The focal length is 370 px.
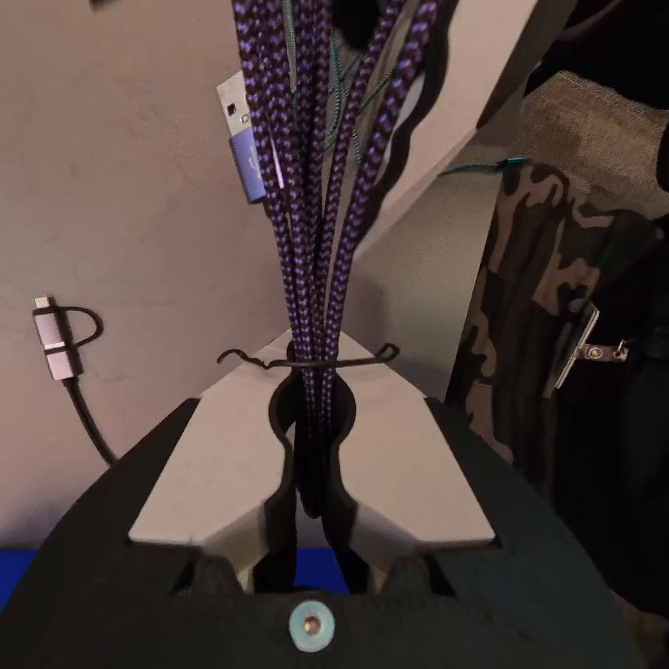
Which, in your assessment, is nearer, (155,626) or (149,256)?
(155,626)

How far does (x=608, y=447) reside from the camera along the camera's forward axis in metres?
0.33

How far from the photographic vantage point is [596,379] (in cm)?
34.9

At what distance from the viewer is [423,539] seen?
61 mm

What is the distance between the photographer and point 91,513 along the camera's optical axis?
0.06 metres

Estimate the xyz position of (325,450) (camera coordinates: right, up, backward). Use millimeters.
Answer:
(-3, -36, -110)

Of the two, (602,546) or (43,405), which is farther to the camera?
(602,546)

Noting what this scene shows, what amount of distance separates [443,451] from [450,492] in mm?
11

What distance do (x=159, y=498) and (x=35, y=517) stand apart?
0.914 feet

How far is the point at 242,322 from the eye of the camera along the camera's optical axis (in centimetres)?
29.0

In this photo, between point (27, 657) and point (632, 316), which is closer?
point (27, 657)

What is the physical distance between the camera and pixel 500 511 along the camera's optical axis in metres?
0.07

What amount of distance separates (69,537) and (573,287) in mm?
463

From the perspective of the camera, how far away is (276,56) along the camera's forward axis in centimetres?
8.3

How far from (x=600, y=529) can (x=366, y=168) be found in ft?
1.33

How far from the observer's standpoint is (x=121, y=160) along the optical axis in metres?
0.27

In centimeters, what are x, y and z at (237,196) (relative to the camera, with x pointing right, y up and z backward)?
(-7.4, 10.2, -28.8)
